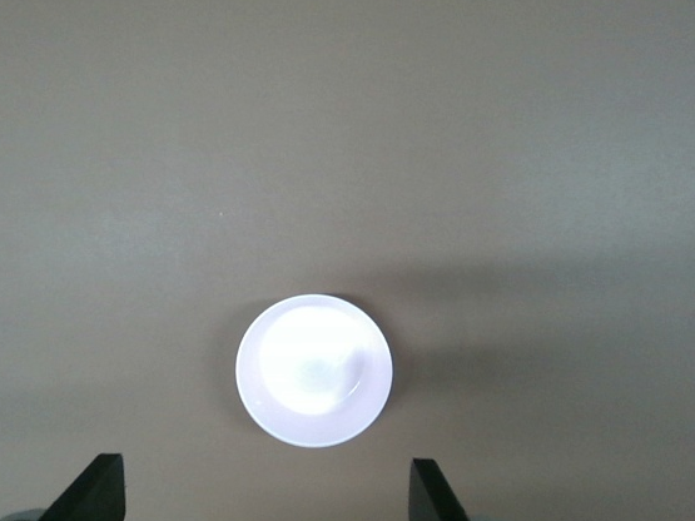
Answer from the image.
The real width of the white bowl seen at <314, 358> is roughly 121 mm.
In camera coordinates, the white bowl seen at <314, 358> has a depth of 412 mm.
